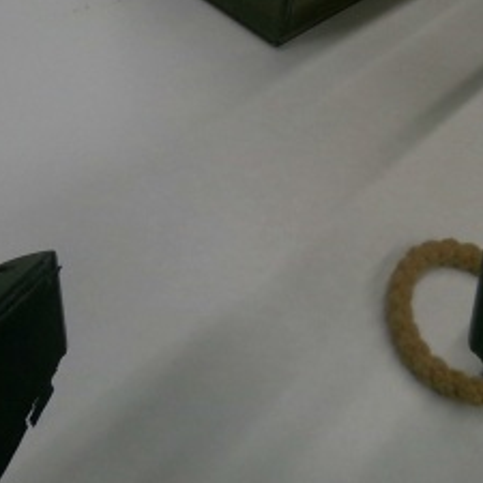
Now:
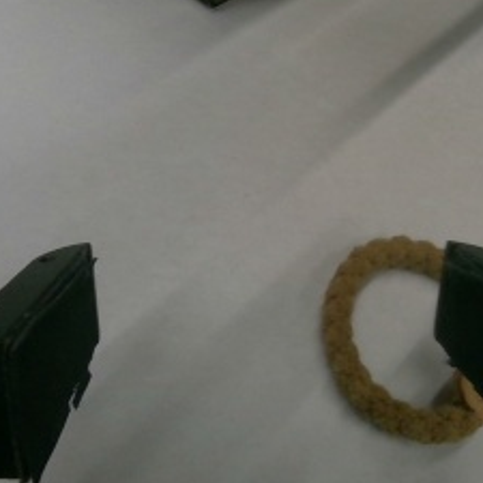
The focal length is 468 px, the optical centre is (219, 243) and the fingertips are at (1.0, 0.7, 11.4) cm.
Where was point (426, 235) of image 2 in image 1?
[470, 238]
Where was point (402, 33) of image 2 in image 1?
[441, 70]
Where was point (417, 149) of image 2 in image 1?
[458, 168]
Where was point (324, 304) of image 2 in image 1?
[387, 292]
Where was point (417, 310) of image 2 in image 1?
[465, 300]
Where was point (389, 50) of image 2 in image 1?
[430, 84]
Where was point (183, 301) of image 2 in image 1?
[248, 298]
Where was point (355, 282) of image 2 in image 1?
[413, 274]
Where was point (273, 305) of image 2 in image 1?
[343, 293]
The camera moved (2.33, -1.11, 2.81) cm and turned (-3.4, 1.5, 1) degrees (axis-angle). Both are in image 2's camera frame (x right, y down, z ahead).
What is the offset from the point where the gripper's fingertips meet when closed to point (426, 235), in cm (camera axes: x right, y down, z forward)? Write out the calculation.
Match in image 1: (470, 238)
Lens distortion: small
Without the rotation = (470, 238) rotated by (3.4, -1.5, -1) degrees = (455, 206)
Shift in x = 455 - 426 = 29 px
Pixels from centre = 455 - 219 = 236 px
Depth = (focal length * move right - pixels from centre * move ahead) / shift = (468 * 2.33 - 236 * 2.81) / 29 = (1090.44 - 663.16) / 29 = 427.28 / 29 = 14.7 cm
Right of the camera = (x - centre x) * depth / focal length = (426 - 219) * 14.7 / 468 = 6.5 cm
Down from the camera = (y - centre y) * depth / focal length = (235 - 243) * 14.7 / 468 = -0.3 cm
Offset = (right, down, depth) - fingertips = (6.5, -0.3, 14.7) - (1.0, 0.7, 11.4) = (5.5, -1.0, 3.3) cm
Between the fingers? no
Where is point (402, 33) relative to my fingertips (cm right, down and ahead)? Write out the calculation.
Match in image 1: (441, 70)
Lens distortion: small
Without the rotation = (441, 70) rotated by (3.4, -1.5, -1) degrees = (428, 36)
Shift in x = 428 - 402 = 26 px
Pixels from centre = 428 - 219 = 209 px
Depth = (focal length * move right - pixels from centre * move ahead) / shift = (468 * 2.33 - 209 * 2.81) / 26 = (1090.44 - 587.29) / 26 = 503.15 / 26 = 19.4 cm
Right of the camera = (x - centre x) * depth / focal length = (402 - 219) * 19.4 / 468 = 7.6 cm
Down from the camera = (y - centre y) * depth / focal length = (33 - 243) * 19.4 / 468 = -8.7 cm
Offset = (right, down, depth) - fingertips = (7.6, -8.7, 19.4) - (1.0, 0.7, 11.4) = (6.6, -9.4, 8.0) cm
Between the fingers? no
